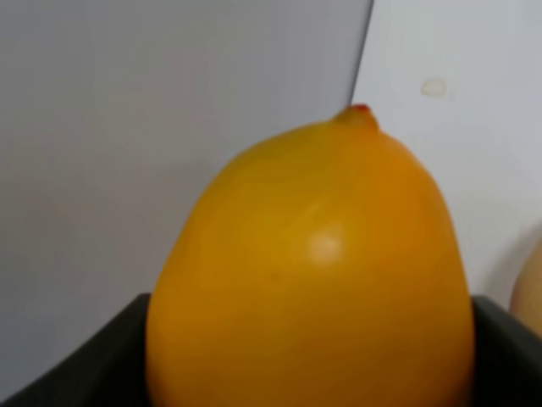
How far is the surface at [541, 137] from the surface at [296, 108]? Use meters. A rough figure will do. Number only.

0.11

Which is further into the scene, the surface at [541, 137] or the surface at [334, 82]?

surface at [334, 82]

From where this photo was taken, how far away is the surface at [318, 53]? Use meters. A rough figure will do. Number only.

0.24

